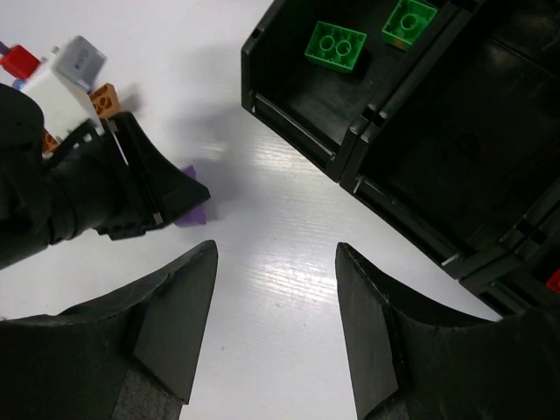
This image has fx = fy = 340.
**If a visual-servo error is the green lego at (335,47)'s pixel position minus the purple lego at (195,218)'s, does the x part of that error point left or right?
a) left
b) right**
b

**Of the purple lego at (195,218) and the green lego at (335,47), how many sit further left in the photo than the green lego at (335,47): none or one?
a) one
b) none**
a

